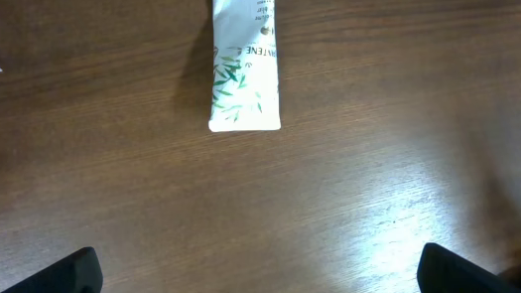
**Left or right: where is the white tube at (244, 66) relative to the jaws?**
With the gripper as reference, the white tube at (244, 66) sits to the left.

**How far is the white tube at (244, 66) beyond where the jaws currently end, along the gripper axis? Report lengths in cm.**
In the gripper's forward direction, the gap from the tips to the white tube at (244, 66) measures 19.5 centimetres.

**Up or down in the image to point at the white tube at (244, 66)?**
For the jaws to point directly at the white tube at (244, 66), the camera frame direction is up.

